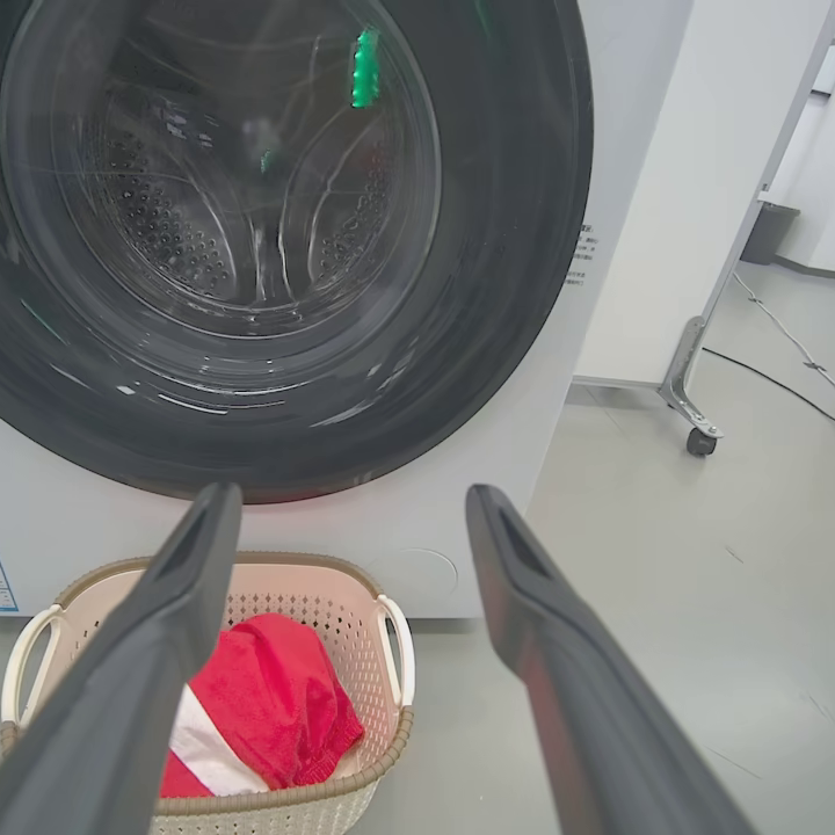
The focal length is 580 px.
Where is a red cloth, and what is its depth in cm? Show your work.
Position in the image: (267, 688)
Edges: (224, 738), (332, 668)
Span in pixels = sqrt((332 - 224)**2 + (738 - 668)**2) = 129 px
Real span ~ 10.3 cm
Depth = focal length * real span / span in pixels = 580 * 10.3 / 129 = 46.3 cm
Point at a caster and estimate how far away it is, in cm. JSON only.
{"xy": [701, 444], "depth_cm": 105.4}
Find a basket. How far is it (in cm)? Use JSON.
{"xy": [309, 587], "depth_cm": 53.1}
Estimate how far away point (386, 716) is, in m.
0.43
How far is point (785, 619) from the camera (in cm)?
71.7
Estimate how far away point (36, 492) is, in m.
0.49
